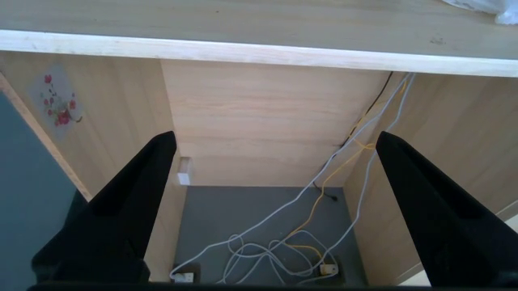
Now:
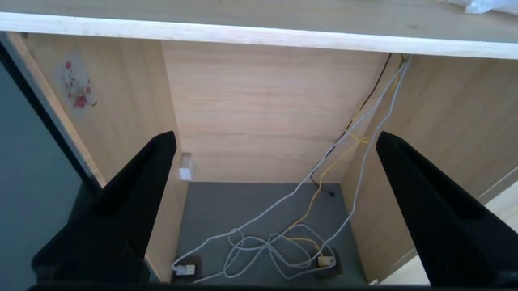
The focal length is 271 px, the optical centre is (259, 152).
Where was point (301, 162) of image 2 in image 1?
[303, 167]
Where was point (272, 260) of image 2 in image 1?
[273, 268]
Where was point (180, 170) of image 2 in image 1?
[179, 174]
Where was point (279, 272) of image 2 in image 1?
[280, 280]
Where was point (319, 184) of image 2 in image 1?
[321, 189]
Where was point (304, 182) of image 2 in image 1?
[307, 187]
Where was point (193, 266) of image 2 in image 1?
[191, 274]
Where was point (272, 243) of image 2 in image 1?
[272, 250]
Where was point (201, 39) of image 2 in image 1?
[193, 57]
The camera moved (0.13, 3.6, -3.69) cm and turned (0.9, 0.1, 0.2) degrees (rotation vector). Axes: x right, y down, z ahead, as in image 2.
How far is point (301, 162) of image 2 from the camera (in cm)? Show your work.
Same point in image 1: (303, 167)
Lens distortion: small
Without the rotation = (303, 167) rotated by (-0.9, -0.1, -0.2) degrees = (303, 171)
Disparity in y = 171 − 162 = 9 px, too small to triangulate
Depth ≈ 121.5 cm
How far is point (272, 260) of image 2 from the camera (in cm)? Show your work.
Same point in image 1: (273, 268)
Lens distortion: small
Without the rotation = (273, 268) rotated by (-0.9, -0.1, -0.2) degrees = (273, 273)
Disparity in y = 273 − 260 = 13 px
Pixels from centre = 273 − 152 = 121 px
Depth = (focal length × move down − pixels from centre × move ahead) ÷ disparity = (271 × 3.6 − 121 × (-3.69)) ÷ 13 = (975.6 − (-446.49)) ÷ 13 = 1422.09 ÷ 13 = 109.4 cm
